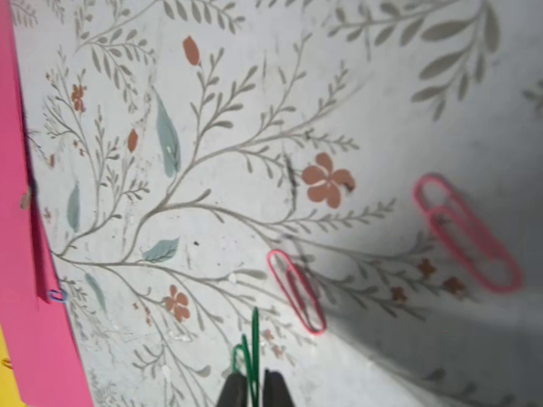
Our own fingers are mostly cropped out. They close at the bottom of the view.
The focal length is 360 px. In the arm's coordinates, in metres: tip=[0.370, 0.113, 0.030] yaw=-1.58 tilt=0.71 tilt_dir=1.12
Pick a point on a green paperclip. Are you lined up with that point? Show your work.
Green paperclip: at (251, 346)
Spot straight below the gripper: (304, 350)
Gap right in the image ≈ -0.018 m
Gap up in the image ≈ -0.003 m
Image right, in the arm's axes = (cos(yaw), sin(yaw)) = (cos(-1.58), sin(-1.58)) = (-0.009, -1.000)
Image up, in the arm's axes = (-sin(yaw), cos(yaw)) = (1.000, -0.009)
Move = gap right · image right + gap up · image up = -0.018 · (-0.009, -1.000) + (-0.003) · (1.000, -0.009) = (-0.003, 0.018) m
New position = tip + move = (0.370, 0.113) + (-0.003, 0.018) = (0.367, 0.131) m
Distance to move = √((-0.003)² + 0.018²) = 0.018 m
Lined up (within 0.02 m)? 0.018 < 0.02, so yes
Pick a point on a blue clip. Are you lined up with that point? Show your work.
Blue clip: at (56, 294)
Spot straight below the gripper: (304, 350)
Gap right in the image ≈ -0.187 m
Gap up in the image ≈ -0.039 m (measured parallel to the ground, though from here the point appears above the landing spot)
Image right, in the arm's axes = (cos(yaw), sin(yaw)) = (cos(-1.58), sin(-1.58)) = (-0.009, -1.000)
Image up, in the arm's axes = (-sin(yaw), cos(yaw)) = (1.000, -0.009)
Move = gap right · image right + gap up · image up = -0.187 · (-0.009, -1.000) + (-0.039) · (1.000, -0.009) = (-0.037, 0.187) m
New position = tip + move = (0.370, 0.113) + (-0.037, 0.187) = (0.333, 0.300) m
Distance to move = √((-0.037)² + 0.187²) = 0.191 m
Lined up (within 0.02 m)? 0.191 ≥ 0.02, so no
